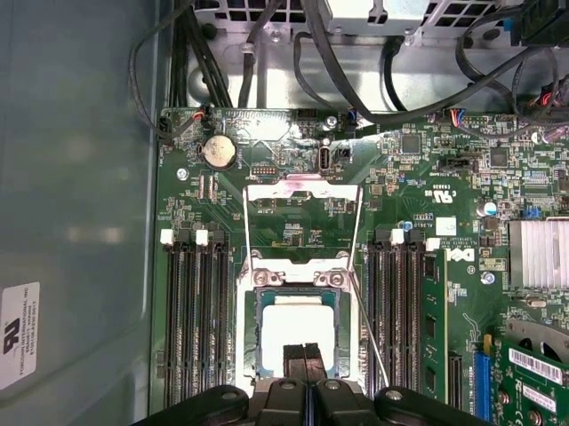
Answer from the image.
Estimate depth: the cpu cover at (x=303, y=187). Around 173 mm
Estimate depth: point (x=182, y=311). Around 216 mm
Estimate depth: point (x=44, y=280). Around 122 mm
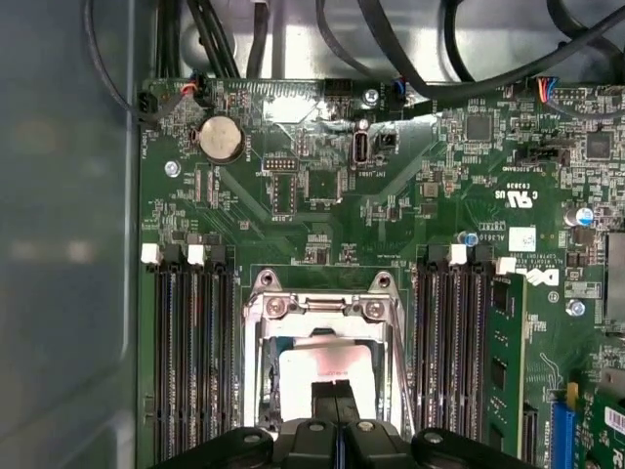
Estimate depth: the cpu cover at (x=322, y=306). Around 181 mm
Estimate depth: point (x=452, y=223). Around 185 mm
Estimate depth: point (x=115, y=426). Around 172 mm
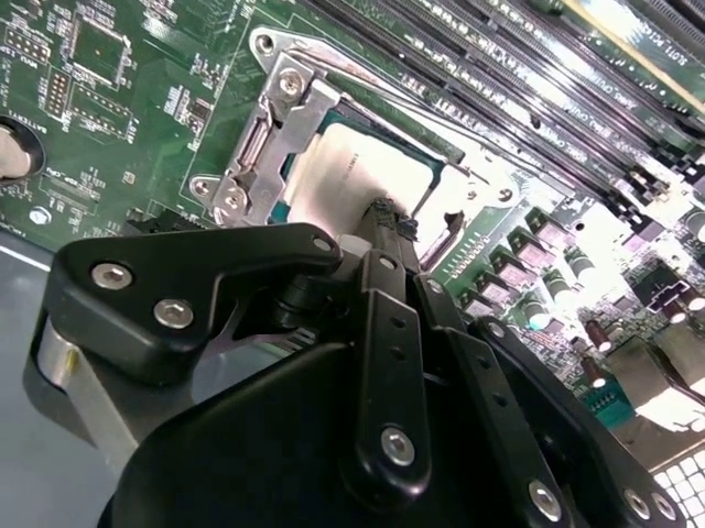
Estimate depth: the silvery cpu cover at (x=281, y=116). Around 140 mm
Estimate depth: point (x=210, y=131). Around 149 mm
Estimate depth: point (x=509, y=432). Around 75 mm
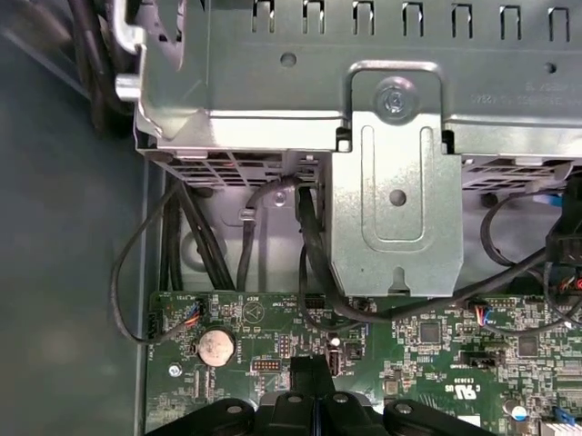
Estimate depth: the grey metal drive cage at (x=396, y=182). Around 132 mm
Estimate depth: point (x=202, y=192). Around 225 mm
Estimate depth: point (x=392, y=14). Around 136 mm
